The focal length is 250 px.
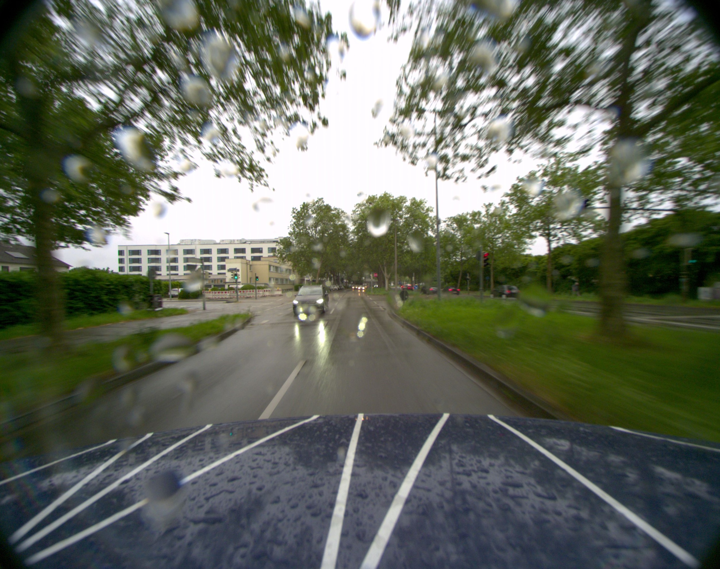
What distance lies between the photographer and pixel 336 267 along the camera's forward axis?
6892 cm

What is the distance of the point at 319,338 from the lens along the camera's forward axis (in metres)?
8.18

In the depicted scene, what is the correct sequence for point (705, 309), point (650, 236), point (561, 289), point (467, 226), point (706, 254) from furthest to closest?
point (467, 226) → point (561, 289) → point (650, 236) → point (706, 254) → point (705, 309)

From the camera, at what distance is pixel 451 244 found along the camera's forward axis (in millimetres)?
43698

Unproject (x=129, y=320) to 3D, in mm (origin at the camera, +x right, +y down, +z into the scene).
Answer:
(-11195, 1608, 12229)

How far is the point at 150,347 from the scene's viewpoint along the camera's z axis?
6.43m

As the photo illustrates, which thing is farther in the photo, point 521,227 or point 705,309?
point 521,227

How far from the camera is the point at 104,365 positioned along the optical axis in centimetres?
495

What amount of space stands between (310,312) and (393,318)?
15.4 ft

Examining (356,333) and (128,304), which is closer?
(356,333)

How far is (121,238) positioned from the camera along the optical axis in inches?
321

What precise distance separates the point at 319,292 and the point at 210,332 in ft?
25.9

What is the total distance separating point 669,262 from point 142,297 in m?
37.0

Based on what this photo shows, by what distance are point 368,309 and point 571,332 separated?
12.5 metres

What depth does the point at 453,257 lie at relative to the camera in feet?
147

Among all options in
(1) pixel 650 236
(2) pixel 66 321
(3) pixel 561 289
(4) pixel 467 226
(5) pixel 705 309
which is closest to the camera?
(2) pixel 66 321

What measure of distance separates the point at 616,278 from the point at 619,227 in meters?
0.95

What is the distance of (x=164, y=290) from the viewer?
18.3m

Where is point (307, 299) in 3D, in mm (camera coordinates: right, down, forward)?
(-2953, 670, 13917)

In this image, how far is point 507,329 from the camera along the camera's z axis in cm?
760

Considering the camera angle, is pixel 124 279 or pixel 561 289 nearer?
pixel 124 279

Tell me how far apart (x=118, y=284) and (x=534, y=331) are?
20.7 meters

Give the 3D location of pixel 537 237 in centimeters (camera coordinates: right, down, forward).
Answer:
(1875, -525, 2700)
